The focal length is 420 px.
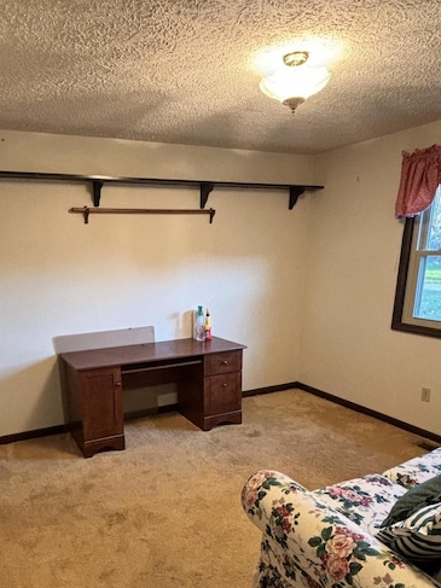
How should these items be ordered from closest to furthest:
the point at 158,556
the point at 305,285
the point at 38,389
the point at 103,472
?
1. the point at 158,556
2. the point at 103,472
3. the point at 38,389
4. the point at 305,285

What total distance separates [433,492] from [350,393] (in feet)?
9.02

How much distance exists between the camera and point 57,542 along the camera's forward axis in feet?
6.35

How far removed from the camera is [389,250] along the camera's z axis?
150 inches

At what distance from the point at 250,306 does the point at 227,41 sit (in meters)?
2.60

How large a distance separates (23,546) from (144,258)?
7.90ft

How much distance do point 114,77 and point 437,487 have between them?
90.6 inches

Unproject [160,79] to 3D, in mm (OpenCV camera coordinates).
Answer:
(-338, -1060, 2332)

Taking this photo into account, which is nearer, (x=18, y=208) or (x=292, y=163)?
(x=18, y=208)

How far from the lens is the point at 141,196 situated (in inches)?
141

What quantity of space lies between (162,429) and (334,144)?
290 centimetres

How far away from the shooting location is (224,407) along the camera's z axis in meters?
3.52

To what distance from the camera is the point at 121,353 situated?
10.8ft

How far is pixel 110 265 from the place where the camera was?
348 cm

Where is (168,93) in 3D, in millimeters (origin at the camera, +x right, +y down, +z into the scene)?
(-322, -1081, 2547)

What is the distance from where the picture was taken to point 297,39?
204 centimetres

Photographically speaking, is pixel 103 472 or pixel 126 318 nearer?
pixel 103 472

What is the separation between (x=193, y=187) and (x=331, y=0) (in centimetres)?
218

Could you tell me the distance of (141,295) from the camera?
11.9 ft

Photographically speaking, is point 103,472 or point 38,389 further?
point 38,389

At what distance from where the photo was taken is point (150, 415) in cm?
370

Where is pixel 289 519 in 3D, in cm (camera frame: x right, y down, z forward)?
(23, 78, 136)

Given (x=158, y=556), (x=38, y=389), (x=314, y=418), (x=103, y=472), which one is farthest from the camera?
(x=314, y=418)
